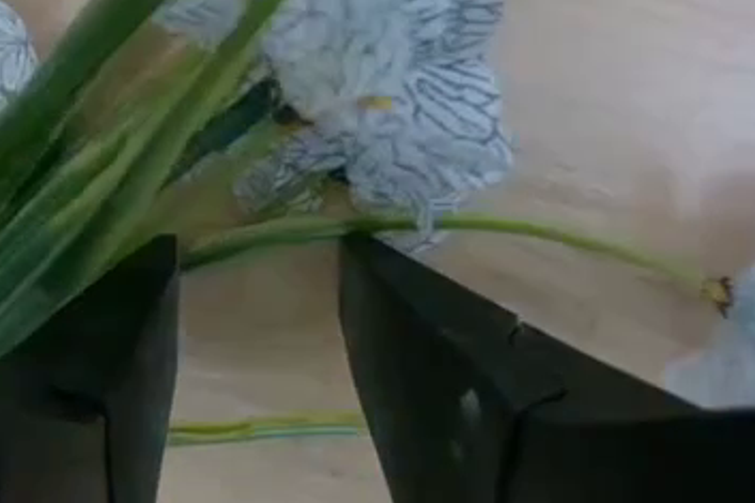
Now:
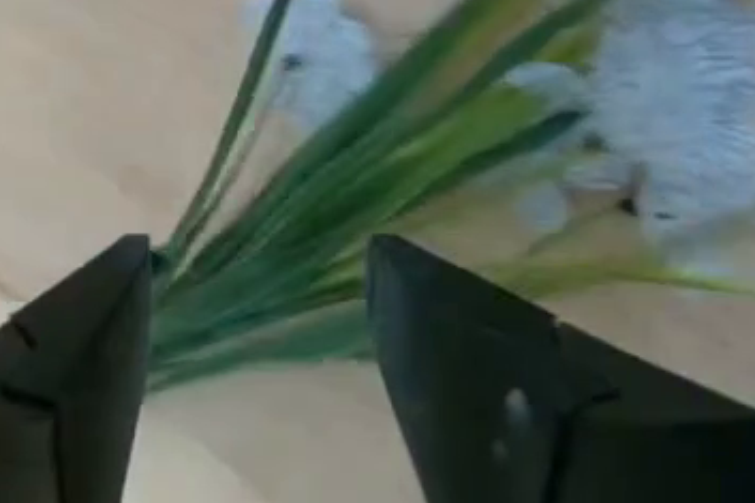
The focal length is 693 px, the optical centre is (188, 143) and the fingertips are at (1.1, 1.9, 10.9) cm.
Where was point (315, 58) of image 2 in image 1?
out of view
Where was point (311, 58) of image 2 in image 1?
out of view
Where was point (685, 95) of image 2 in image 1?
[381, 25]
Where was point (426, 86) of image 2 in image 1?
[107, 74]
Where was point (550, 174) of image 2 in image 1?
[258, 154]
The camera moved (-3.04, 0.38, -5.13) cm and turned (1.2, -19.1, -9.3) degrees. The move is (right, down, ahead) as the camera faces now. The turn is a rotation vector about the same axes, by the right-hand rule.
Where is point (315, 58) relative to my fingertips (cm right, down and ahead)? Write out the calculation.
Same point in image 1: out of view, so can't triangulate
Depth by eye ≈ 16.6 cm
Right of the camera = (x − centre x) × depth ÷ focal length = (315 − 188) × 16.6 ÷ 693 = 3.0 cm
Down from the camera = (y − centre y) × depth ÷ focal length = (58 − 143) × 16.6 ÷ 693 = -2.0 cm
Offset = (right, down, depth) − fingertips = (3.0, -2.0, 16.6) − (1.1, 1.9, 10.9) = (1.9, -3.9, 5.7) cm
Between the fingers? no
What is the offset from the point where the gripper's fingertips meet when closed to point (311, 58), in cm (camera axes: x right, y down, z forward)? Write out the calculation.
Same point in image 1: out of view, so can't triangulate
Depth by eye ≈ 16.7 cm
Right of the camera = (x − centre x) × depth ÷ focal length = (311 − 188) × 16.7 ÷ 693 = 3.0 cm
Down from the camera = (y − centre y) × depth ÷ focal length = (58 − 143) × 16.7 ÷ 693 = -2.0 cm
Offset = (right, down, depth) − fingertips = (3.0, -2.0, 16.7) − (1.1, 1.9, 10.9) = (1.9, -3.9, 5.8) cm
Between the fingers? no
